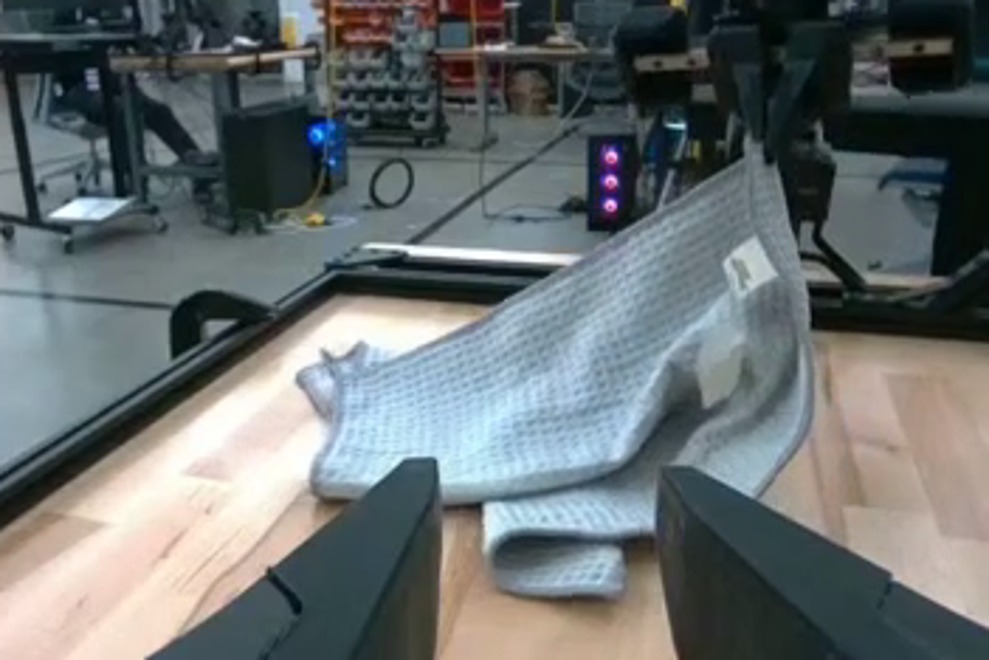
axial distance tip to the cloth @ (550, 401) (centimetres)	34.3
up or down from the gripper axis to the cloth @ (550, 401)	down
